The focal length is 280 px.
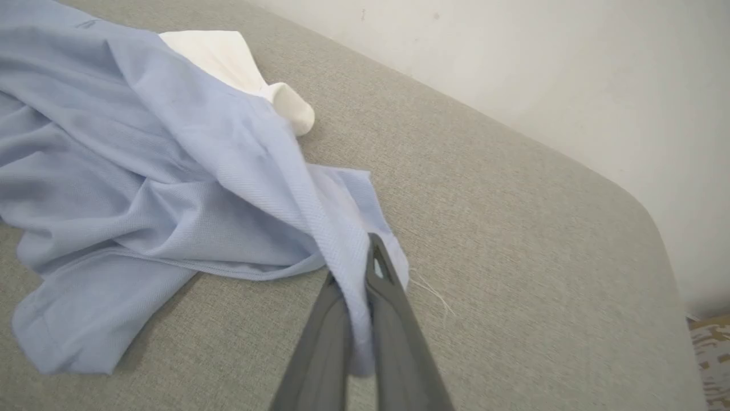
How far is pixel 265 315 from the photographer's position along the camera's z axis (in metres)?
0.189

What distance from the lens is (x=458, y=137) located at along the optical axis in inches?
13.45

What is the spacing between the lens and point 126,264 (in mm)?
173

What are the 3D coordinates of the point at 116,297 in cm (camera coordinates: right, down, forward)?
(-15.1, 5.7, 16.6)

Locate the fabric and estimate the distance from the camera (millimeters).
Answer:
(170, 170), 190 millimeters

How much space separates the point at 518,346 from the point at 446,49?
0.475 meters

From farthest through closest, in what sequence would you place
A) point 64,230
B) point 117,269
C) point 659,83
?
point 659,83, point 117,269, point 64,230

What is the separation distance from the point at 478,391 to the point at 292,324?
13.8cm

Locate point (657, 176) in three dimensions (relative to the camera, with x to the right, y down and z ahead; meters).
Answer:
(0.536, -0.050, 0.488)

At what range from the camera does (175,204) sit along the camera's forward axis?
0.170m

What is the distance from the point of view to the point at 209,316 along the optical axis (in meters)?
0.183

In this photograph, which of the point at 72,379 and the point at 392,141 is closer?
the point at 72,379

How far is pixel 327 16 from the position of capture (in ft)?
1.765

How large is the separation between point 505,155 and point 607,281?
0.173 m

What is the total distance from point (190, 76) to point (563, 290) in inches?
14.13

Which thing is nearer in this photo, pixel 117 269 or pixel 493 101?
pixel 117 269

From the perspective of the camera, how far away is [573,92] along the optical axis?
1.503 ft

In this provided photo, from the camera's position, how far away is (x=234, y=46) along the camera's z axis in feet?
0.913
